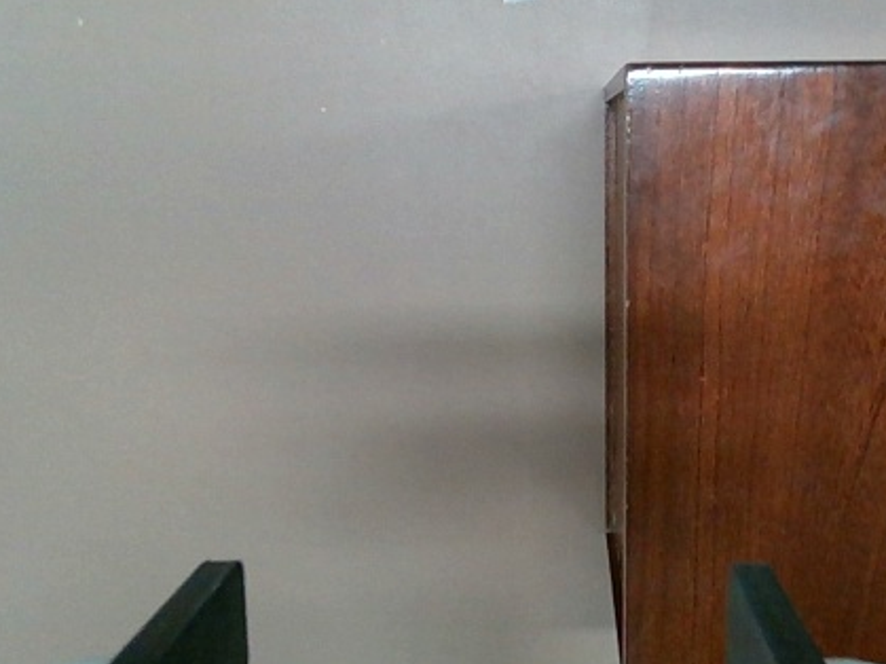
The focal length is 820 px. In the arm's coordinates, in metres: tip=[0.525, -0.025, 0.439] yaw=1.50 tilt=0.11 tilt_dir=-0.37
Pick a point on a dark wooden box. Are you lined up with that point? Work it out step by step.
Dark wooden box: pixel (882, 269)
Going straight down, the gripper lands at: (544, 243)
Error right in the image ≈ 0.167 m
Error up in the image ≈ 0.017 m (measured in the arm's xy plane; from this camera angle, the point appears below the landing spot)
Image right, in the arm's axes = (cos(yaw), sin(yaw)) = (cos(1.50), sin(1.50)) = (0.071, 0.997)
Image up, in the arm's axes = (-sin(yaw), cos(yaw)) = (-0.997, 0.071)
Move = error right × image right + error up × image up = 0.167 × (0.071, 0.997) + 0.017 × (-0.997, 0.071) = (-0.005, 0.168) m
Goal = tip + move = (0.525, -0.025) + (-0.005, 0.168) = (0.520, 0.143) m
Length of the move = √((-0.005)² + 0.168²) = 0.168 m
Lined up (within 0.02 m)? 0.168 ≥ 0.02, so no
